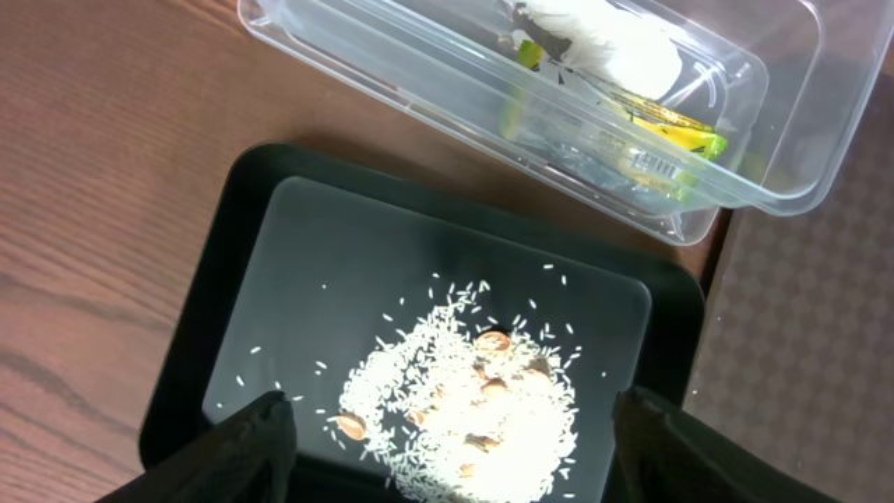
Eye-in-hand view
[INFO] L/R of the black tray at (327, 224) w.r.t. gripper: left
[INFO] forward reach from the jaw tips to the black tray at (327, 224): 18.7 cm
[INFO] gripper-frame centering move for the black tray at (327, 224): left by 7.5 cm, then down by 3.5 cm
